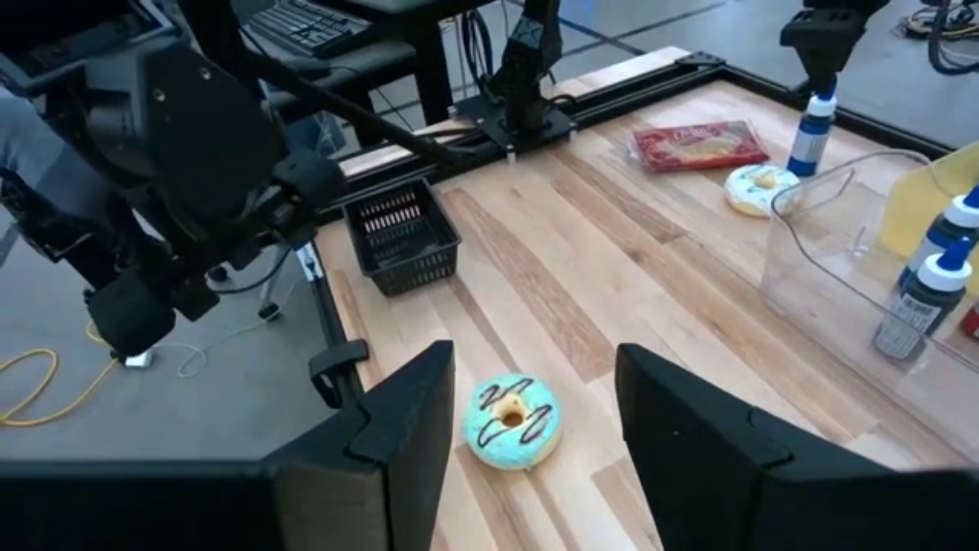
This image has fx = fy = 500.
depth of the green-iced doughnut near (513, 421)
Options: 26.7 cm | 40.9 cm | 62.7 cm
40.9 cm
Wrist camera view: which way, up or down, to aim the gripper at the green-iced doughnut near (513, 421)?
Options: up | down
down
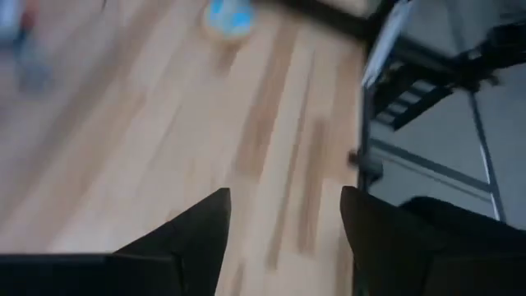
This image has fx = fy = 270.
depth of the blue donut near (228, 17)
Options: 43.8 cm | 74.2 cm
43.8 cm
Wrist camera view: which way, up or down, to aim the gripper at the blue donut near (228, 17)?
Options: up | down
up
